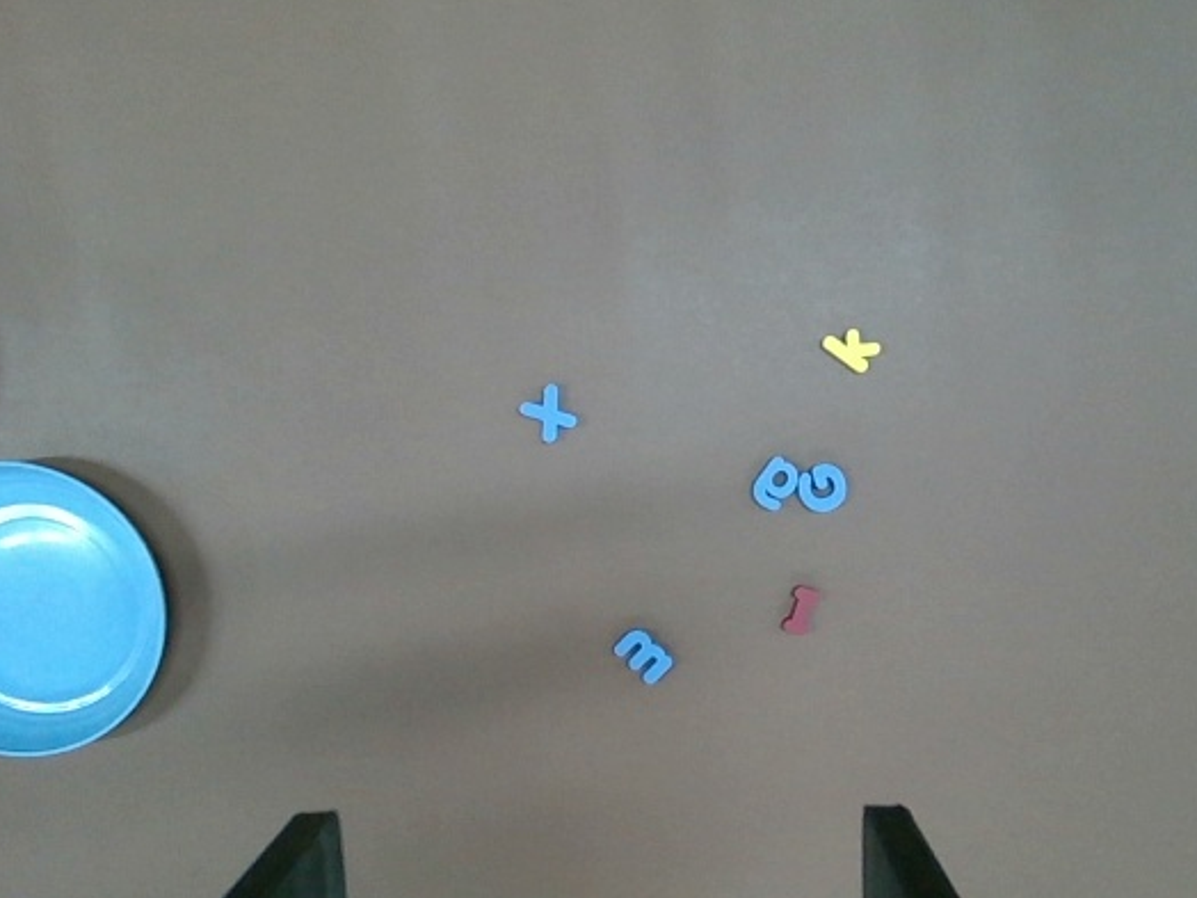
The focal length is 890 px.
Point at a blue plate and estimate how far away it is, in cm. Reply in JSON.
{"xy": [46, 597], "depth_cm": 58.9}
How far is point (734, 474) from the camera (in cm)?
58.8
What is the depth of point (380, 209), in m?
0.569
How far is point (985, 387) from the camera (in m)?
0.581
